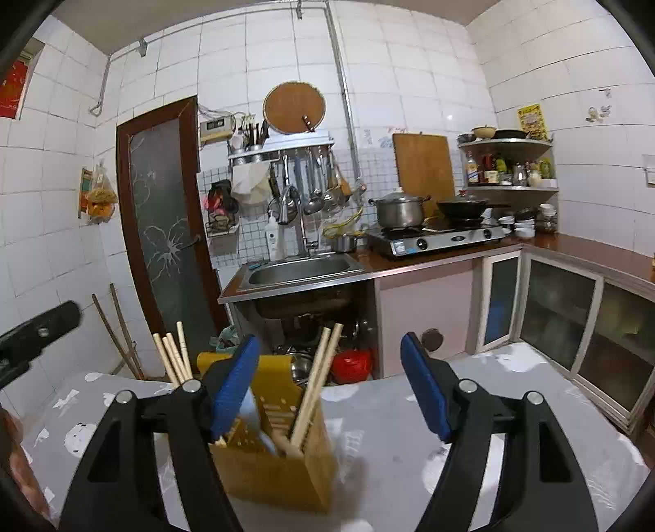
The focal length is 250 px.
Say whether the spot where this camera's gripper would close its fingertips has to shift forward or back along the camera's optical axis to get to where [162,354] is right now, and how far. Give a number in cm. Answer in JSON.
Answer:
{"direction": "forward", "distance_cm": 7.6}

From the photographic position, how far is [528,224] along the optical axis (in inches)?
49.79

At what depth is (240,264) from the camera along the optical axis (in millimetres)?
1437

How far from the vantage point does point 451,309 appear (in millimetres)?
1153

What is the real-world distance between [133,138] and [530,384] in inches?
82.87

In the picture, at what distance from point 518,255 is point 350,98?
4.440 feet

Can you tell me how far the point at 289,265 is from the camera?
4.095ft

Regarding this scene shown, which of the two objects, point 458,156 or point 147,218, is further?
point 458,156

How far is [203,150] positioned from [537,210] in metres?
2.210

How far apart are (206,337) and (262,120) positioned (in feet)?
4.722

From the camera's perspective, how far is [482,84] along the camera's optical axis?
139.8cm

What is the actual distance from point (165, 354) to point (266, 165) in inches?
47.54

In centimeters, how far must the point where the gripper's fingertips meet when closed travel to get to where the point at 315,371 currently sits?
9.1

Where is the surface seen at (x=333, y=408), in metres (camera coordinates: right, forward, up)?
(0.008, 0.325, -0.202)

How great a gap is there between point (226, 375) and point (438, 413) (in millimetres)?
79

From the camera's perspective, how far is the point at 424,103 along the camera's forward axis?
1.381m

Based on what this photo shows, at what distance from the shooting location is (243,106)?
1216 millimetres

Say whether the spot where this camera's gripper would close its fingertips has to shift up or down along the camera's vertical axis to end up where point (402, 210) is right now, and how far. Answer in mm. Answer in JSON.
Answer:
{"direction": "up", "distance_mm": 307}

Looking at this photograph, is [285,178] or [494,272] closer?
[494,272]

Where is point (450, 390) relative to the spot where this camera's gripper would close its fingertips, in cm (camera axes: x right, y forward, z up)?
(4.3, -5.3, -0.8)

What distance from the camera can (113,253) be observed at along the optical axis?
1.261 metres

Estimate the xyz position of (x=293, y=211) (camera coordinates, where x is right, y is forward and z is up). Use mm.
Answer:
(-190, 1346, 313)

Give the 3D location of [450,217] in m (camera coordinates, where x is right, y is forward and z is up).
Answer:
(0.671, 1.251, 0.283)

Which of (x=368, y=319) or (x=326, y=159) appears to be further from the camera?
(x=326, y=159)

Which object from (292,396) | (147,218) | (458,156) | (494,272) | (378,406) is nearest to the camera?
(292,396)

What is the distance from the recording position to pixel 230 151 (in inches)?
48.30

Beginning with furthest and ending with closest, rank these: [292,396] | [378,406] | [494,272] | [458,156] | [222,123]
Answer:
[458,156] → [222,123] → [494,272] → [378,406] → [292,396]
